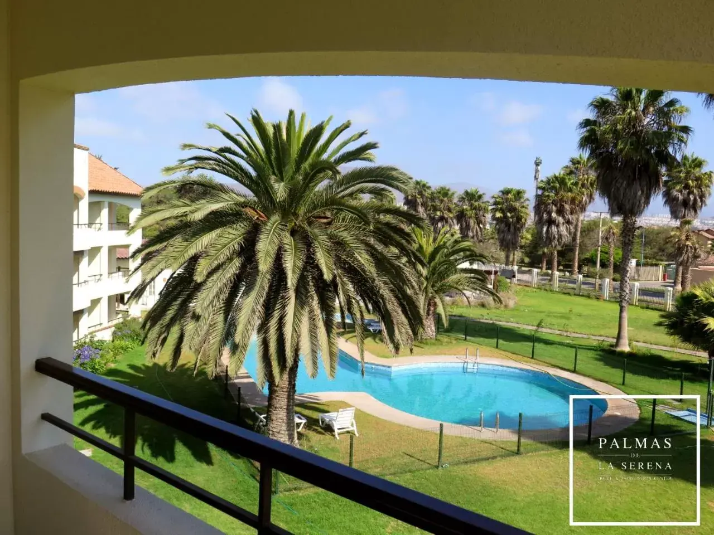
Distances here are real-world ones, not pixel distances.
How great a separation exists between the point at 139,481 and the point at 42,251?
7.57 metres

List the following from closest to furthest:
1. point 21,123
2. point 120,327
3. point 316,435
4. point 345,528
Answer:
point 21,123 < point 345,528 < point 316,435 < point 120,327

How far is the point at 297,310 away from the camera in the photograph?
322 inches

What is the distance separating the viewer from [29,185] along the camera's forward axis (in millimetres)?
2322

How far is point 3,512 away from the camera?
7.93 feet

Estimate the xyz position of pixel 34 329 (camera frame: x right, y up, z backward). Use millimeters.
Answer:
(-1385, -267, -2373)

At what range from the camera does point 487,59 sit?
1343mm

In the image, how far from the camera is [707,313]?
14680mm

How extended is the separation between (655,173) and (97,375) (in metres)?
21.1

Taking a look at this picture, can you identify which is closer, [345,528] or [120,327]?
[345,528]

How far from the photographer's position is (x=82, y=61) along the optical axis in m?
1.95

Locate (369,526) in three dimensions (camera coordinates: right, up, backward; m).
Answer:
(0.17, -3.61, -7.70)

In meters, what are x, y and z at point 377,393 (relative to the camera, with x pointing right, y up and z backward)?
(0.61, -3.65, -16.06)

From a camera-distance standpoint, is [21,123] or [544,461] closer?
[21,123]

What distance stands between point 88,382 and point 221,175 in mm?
7140

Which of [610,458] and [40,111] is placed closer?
[40,111]

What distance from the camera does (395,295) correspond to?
8812mm

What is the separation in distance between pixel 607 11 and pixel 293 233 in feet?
25.0

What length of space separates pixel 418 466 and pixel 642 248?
43.5 m

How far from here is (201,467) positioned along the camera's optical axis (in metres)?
9.39

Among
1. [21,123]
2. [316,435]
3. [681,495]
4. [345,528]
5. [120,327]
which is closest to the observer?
[21,123]

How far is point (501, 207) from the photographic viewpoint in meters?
36.9

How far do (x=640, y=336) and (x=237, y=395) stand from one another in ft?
57.1
